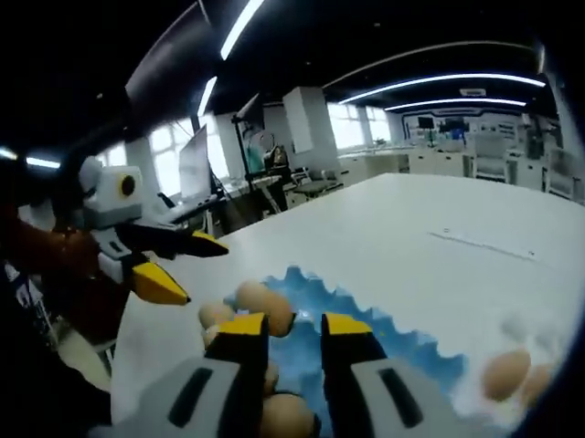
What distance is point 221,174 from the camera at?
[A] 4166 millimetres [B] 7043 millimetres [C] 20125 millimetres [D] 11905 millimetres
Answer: A
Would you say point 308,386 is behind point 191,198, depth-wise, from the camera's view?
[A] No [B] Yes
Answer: A
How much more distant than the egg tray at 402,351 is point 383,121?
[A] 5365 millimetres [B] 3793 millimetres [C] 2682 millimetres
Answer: A
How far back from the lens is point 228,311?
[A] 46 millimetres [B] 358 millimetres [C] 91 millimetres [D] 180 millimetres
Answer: D
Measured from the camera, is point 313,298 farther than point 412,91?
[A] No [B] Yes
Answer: A
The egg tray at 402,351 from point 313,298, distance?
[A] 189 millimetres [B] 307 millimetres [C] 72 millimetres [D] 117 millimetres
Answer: D
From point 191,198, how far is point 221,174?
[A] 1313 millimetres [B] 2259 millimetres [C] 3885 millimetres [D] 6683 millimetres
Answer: C
